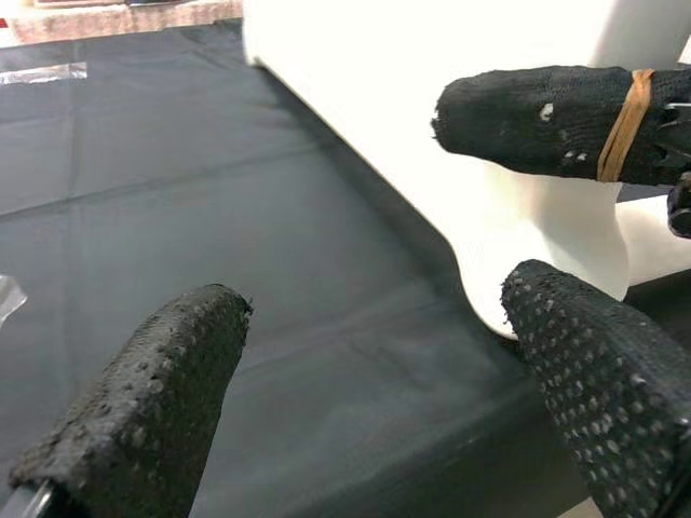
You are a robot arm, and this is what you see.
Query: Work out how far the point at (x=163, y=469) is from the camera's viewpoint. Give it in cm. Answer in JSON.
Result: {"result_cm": 6.3}
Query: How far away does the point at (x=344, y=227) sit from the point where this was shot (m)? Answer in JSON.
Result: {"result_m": 0.289}
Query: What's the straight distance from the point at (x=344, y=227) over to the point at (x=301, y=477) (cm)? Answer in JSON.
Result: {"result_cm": 16.1}
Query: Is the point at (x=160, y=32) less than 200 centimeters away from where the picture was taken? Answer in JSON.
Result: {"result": true}
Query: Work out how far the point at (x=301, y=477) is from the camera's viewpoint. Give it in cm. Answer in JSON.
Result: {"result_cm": 16.7}
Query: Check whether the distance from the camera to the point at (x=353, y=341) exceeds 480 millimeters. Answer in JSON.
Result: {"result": false}
